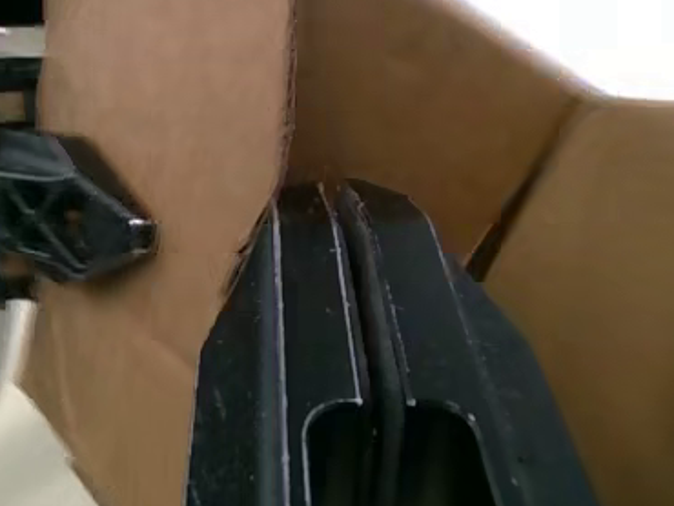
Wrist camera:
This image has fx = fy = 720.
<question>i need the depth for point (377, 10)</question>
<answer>4.2 inches</answer>
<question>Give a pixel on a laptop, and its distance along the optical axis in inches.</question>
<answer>I can't tell, because I don't see any laptop.</answer>
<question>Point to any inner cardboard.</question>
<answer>(177, 142)</answer>
